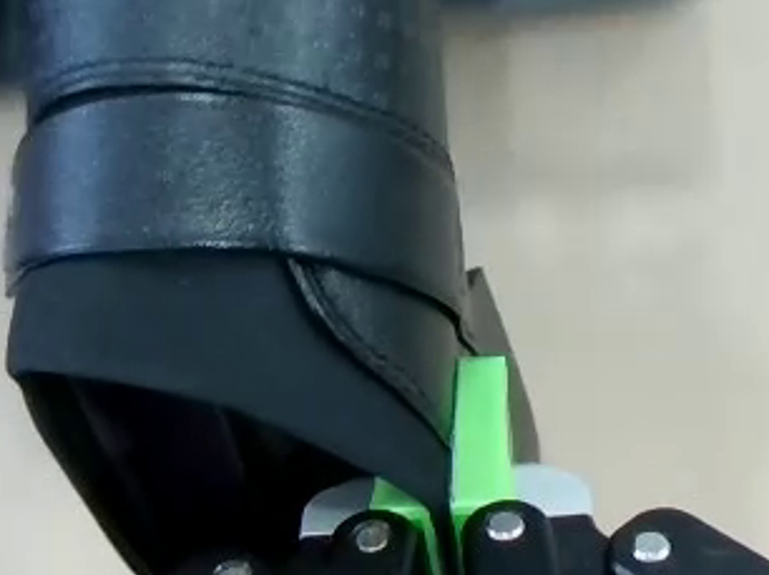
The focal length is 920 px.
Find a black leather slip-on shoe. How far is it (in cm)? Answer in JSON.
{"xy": [242, 325], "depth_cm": 10.6}
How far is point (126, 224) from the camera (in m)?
0.11
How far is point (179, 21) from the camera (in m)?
0.11
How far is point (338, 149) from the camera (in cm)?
11.5
